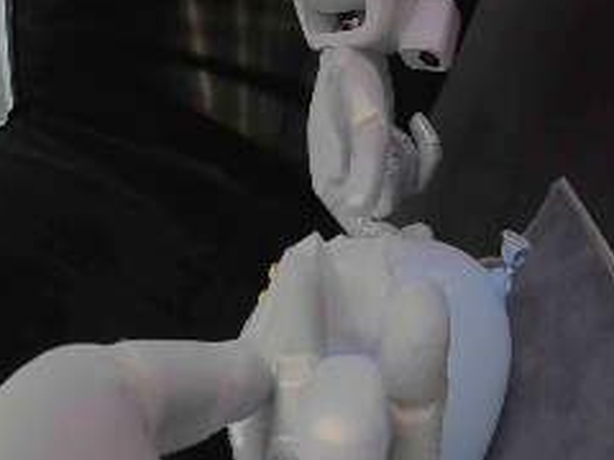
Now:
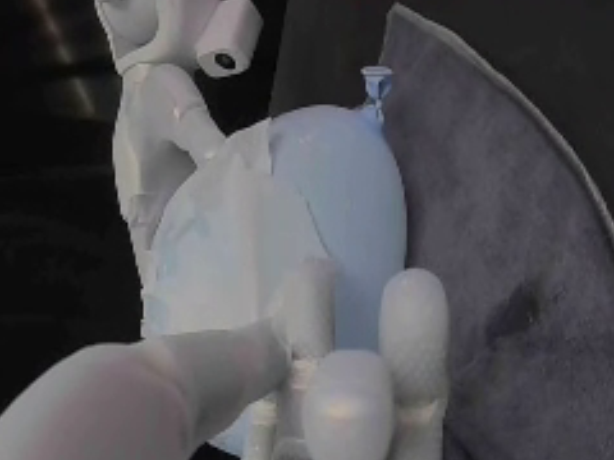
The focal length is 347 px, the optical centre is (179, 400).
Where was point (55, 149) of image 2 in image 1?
[169, 132]
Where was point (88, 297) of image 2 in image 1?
[166, 291]
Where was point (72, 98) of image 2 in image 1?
[196, 89]
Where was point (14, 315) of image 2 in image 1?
[90, 277]
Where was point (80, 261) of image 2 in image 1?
[167, 252]
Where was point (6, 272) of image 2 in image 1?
[93, 231]
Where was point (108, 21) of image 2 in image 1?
moved
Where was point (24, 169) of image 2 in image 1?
[134, 139]
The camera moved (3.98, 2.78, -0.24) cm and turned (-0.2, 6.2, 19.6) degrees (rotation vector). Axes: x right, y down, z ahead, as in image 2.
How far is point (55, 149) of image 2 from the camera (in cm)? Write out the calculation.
In image 1: (169, 132)
Lens distortion: too large to triangulate
Estimated depth ~ 114.6 cm
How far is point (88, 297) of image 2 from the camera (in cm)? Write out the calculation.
In image 1: (166, 291)
Lens distortion: too large to triangulate
Estimated depth ~ 98.3 cm
